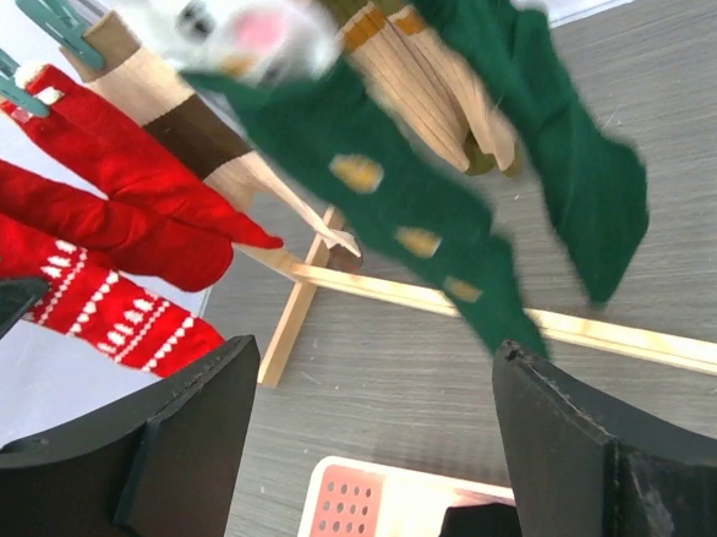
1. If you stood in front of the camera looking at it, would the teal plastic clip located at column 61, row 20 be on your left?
no
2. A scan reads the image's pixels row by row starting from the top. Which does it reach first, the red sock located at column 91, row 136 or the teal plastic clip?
the teal plastic clip
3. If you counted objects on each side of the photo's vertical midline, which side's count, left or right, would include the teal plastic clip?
left
